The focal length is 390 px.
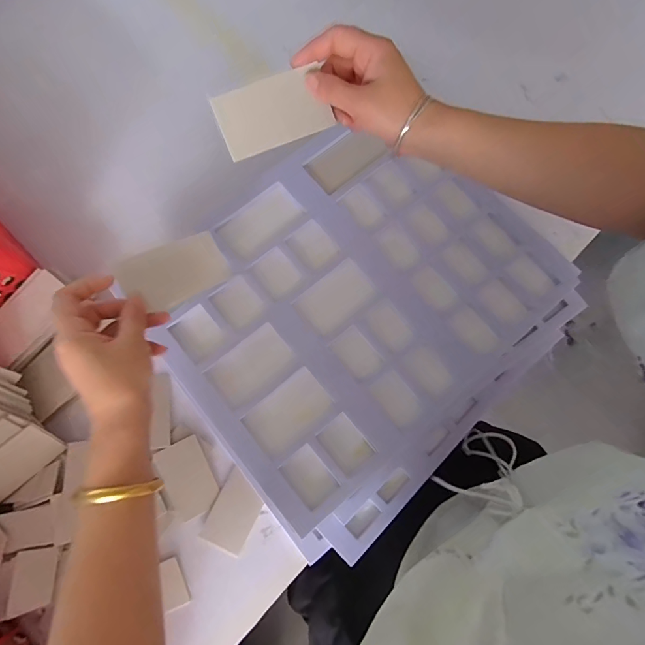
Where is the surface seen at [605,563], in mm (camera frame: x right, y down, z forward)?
(167, 142, 233)

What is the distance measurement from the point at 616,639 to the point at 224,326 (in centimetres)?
39.0

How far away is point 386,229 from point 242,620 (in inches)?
18.67

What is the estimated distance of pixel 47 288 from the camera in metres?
0.470

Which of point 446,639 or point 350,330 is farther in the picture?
point 350,330

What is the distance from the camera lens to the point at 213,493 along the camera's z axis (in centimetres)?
47.2

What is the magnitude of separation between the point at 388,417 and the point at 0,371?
43.0 cm

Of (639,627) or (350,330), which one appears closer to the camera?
(639,627)

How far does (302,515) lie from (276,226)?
323 millimetres

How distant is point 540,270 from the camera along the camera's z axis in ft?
1.544

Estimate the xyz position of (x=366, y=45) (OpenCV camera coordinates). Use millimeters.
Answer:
(36, -224, 319)

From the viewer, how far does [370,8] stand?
0.820m

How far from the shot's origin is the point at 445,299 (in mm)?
467

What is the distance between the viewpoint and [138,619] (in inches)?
10.91

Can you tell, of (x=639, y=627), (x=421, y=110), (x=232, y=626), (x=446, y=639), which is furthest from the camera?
(x=232, y=626)

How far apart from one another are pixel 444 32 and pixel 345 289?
0.635 m

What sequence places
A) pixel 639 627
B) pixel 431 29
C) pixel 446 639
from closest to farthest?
pixel 639 627
pixel 446 639
pixel 431 29

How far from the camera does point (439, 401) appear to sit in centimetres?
45.9

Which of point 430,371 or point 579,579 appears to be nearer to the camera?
point 579,579

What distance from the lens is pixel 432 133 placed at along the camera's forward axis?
1.056ft

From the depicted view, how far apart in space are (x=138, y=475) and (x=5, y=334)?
305 millimetres

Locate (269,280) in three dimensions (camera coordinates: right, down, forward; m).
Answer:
(-0.062, -0.049, 0.460)

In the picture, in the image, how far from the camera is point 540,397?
555 mm
